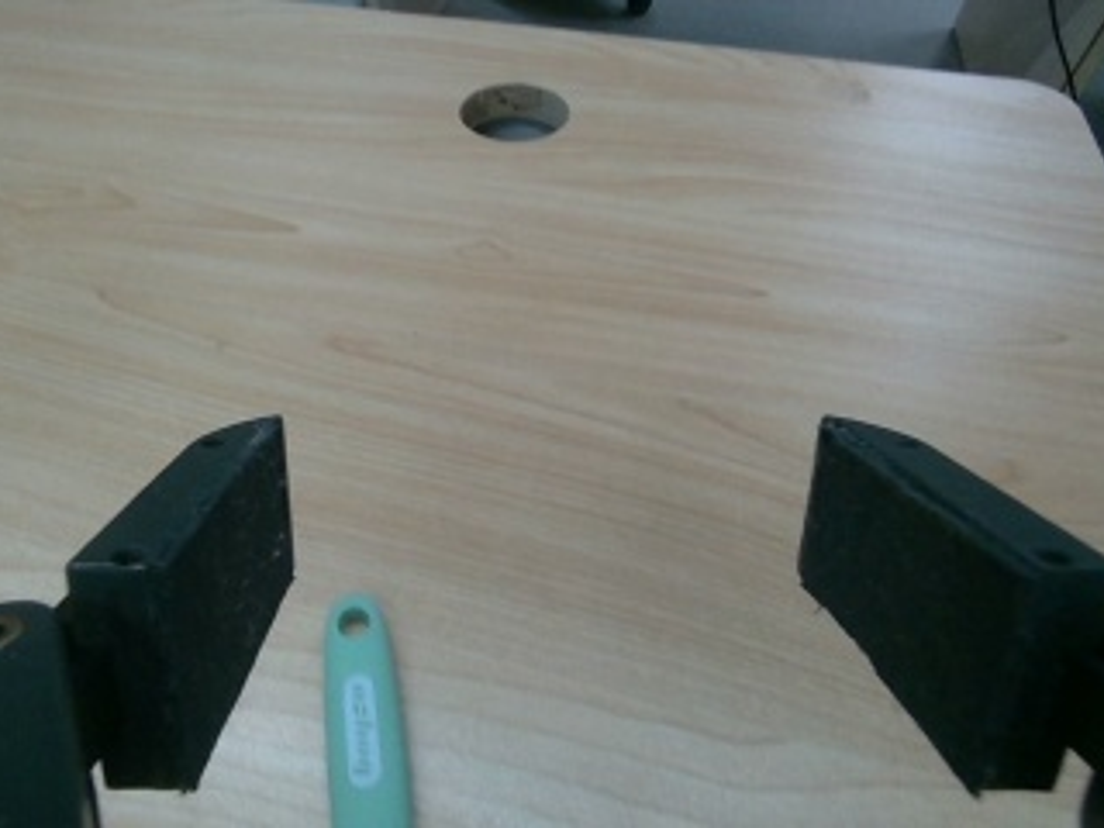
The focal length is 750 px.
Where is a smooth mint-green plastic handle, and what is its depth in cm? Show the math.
Position in the image: (360, 691)
Edge pixels: (327, 715), (399, 709)
Span in pixels = sqrt((399 - 327)^2 + (715 - 709)^2) = 72 px
Actual span: about 1.6 cm
Depth = focal length * actual span / span in pixels = 750 * 1.6 / 72 = 16.7 cm
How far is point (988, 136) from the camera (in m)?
0.325
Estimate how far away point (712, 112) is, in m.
0.340
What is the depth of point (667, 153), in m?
0.320
